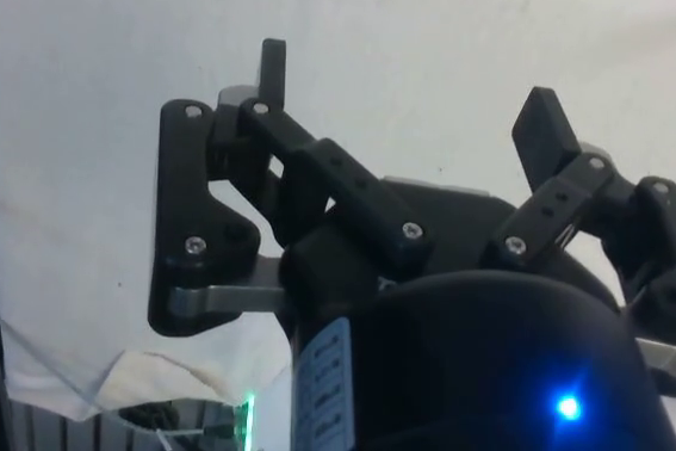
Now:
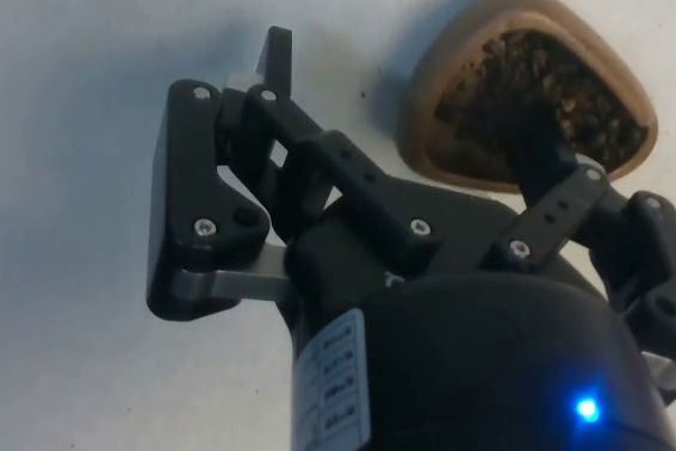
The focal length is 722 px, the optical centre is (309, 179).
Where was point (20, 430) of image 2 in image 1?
[131, 96]
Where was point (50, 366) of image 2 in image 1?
[144, 32]
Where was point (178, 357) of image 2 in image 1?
[228, 13]
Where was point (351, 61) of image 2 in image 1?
out of view
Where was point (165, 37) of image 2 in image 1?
out of view
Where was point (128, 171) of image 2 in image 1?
out of view
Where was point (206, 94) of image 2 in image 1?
moved
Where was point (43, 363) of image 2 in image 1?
[139, 29]
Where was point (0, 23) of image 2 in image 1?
out of view
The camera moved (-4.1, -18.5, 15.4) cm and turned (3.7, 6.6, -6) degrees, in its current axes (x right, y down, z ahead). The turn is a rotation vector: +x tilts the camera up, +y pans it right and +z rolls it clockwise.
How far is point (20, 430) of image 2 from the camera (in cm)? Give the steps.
Same point in image 1: (131, 96)
Lens distortion: small
Corrected for the turn = (131, 96) rotated by (-3.7, -6.6, 6) degrees = (49, 118)
Shift in y = 118 - 430 = -312 px
Pixels from centre = 118 - 179 = -61 px
Depth = (focal length * move down - pixels from centre * move ahead) / shift = (722 * (-18.5) - (-61) * 15.4) / (-312) = (-13357 - (-939.4)) / (-312) = -12417.6 / (-312) = 39.8 cm
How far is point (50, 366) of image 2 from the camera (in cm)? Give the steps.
Same point in image 1: (144, 32)
Lens distortion: small
Corrected for the turn = (144, 32) rotated by (-3.7, -6.6, 6) degrees = (71, 55)
Shift in y = 55 - 366 = -311 px
Pixels from centre = 55 - 179 = -124 px
Depth = (focal length * move down - pixels from centre * move ahead) / shift = (722 * (-18.5) - (-124) * 15.4) / (-311) = (-13357 - (-1909.6)) / (-311) = -11447.4 / (-311) = 36.8 cm
